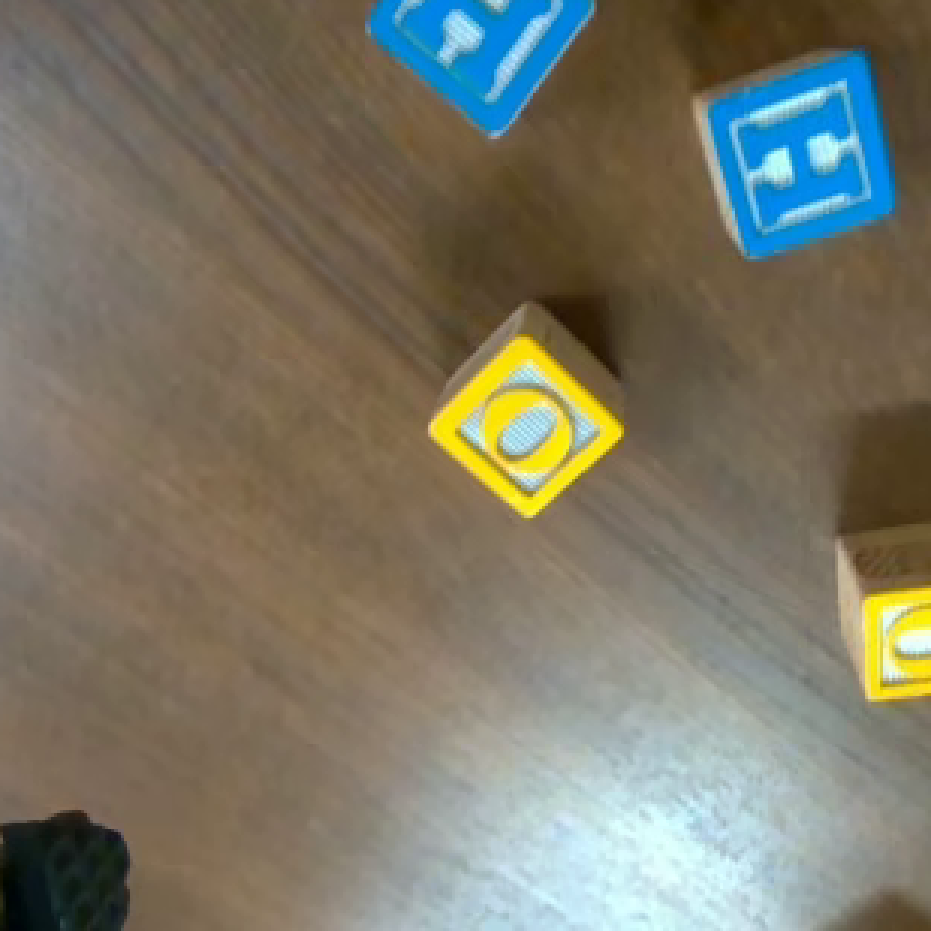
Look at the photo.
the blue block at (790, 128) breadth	3 cm
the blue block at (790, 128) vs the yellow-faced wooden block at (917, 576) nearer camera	The blue block
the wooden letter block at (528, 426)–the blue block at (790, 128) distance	8 cm
